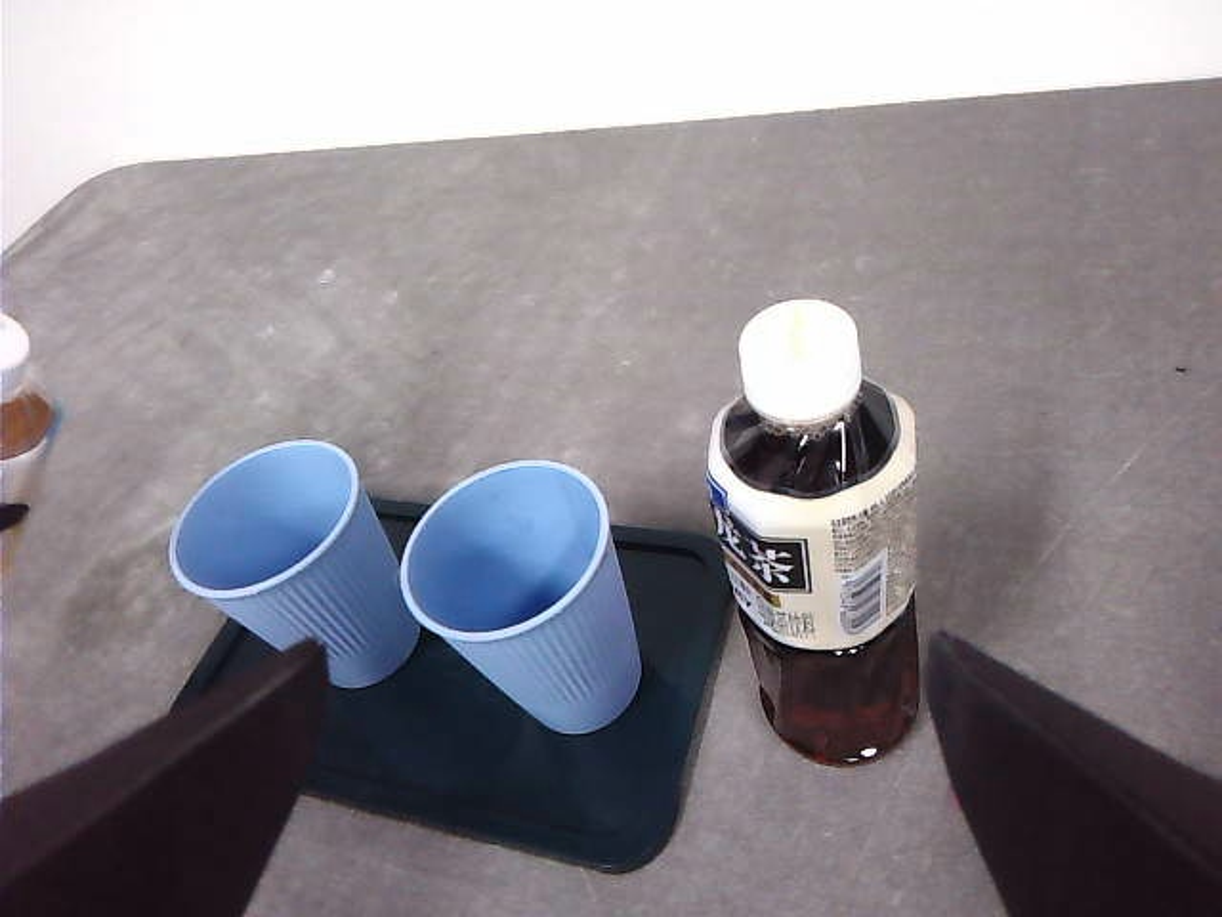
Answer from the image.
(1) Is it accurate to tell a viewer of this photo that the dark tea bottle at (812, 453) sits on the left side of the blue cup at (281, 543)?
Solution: No
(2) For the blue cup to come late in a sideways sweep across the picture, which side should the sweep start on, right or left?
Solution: Right
